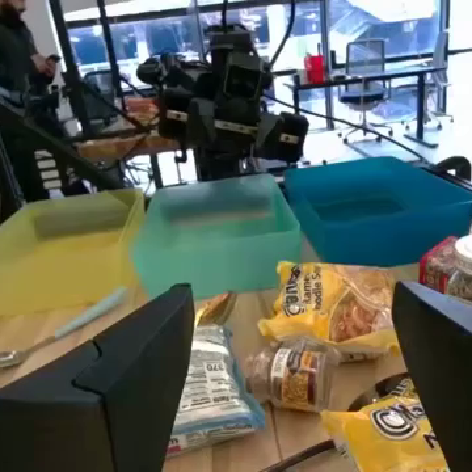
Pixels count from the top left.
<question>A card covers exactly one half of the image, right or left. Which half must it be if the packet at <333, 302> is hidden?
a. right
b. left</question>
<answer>a</answer>
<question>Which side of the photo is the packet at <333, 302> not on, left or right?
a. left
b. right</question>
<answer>a</answer>
